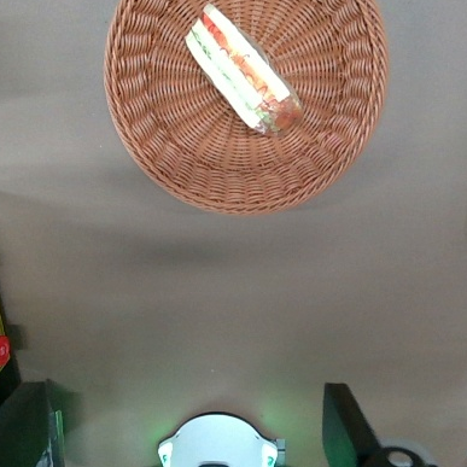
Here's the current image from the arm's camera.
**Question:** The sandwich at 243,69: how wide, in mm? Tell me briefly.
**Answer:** The sandwich at 243,69: about 52 millimetres.

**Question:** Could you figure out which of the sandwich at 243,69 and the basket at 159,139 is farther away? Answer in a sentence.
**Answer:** The basket is further away.

